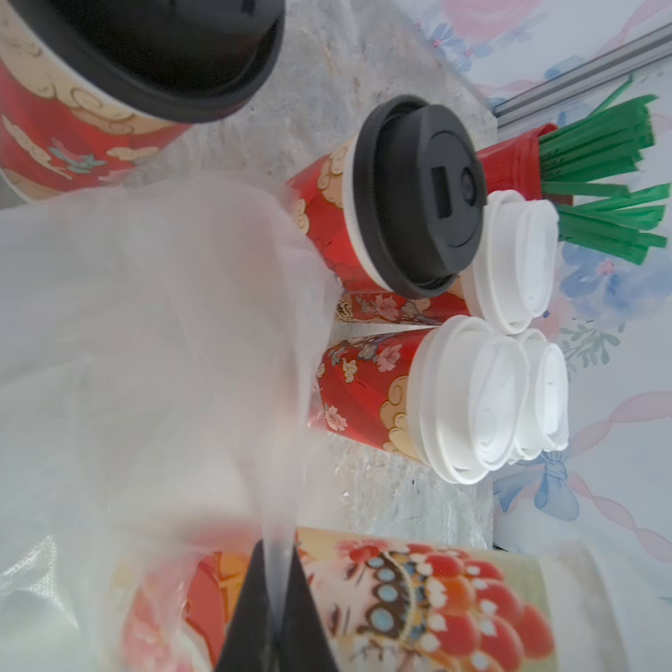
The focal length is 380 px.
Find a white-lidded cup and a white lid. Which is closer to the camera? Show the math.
White-lidded cup: at (545, 414), depth ~ 25.0 cm
White lid: at (470, 365), depth ~ 19.1 cm
Comparison: 19.1 < 25.0
Closer: white lid
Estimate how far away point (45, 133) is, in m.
0.138
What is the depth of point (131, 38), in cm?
9.0
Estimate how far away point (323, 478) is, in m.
0.372
